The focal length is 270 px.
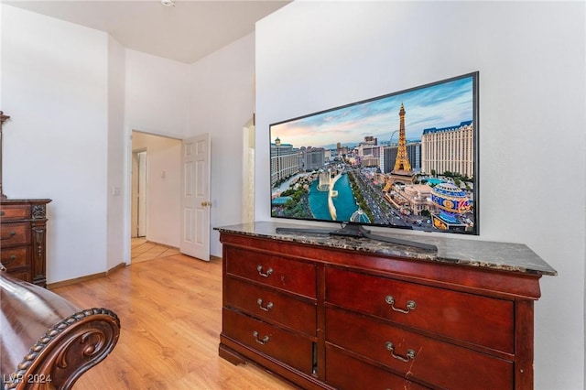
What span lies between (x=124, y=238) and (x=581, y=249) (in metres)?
4.76

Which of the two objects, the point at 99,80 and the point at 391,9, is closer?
the point at 391,9

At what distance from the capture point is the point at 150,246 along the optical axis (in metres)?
5.36

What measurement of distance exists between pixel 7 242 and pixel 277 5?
12.0ft

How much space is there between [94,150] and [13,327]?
3.58 meters

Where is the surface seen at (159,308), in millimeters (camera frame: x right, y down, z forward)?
(-1293, 1098, 2598)

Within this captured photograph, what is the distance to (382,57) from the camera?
1755 mm

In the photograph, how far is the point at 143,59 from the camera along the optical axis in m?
4.20

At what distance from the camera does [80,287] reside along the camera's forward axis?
123 inches

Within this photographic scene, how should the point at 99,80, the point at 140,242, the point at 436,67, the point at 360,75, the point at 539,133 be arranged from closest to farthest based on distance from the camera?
the point at 539,133 → the point at 436,67 → the point at 360,75 → the point at 99,80 → the point at 140,242

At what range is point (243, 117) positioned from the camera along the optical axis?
3.99 meters

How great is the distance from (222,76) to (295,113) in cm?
264

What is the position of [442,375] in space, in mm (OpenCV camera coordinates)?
(588, 711, 1052)

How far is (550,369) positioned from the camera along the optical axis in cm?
123

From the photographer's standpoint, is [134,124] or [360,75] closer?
[360,75]

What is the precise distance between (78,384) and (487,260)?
223 cm

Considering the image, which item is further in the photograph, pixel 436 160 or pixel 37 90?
pixel 37 90

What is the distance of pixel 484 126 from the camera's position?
54.1 inches

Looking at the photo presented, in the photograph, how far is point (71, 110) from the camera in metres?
3.27

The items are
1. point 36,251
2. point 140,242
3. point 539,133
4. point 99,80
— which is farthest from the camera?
point 140,242

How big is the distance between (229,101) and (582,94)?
12.8 ft

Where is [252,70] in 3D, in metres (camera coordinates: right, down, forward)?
(-0.59, -1.80, 3.85)

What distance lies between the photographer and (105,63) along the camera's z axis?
354 cm
